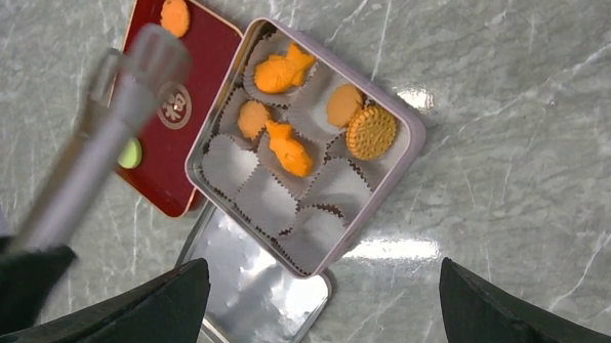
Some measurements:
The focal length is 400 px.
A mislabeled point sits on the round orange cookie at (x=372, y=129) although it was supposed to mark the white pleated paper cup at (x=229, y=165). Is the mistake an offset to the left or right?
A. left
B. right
B
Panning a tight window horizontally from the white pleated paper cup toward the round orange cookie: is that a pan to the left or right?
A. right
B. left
A
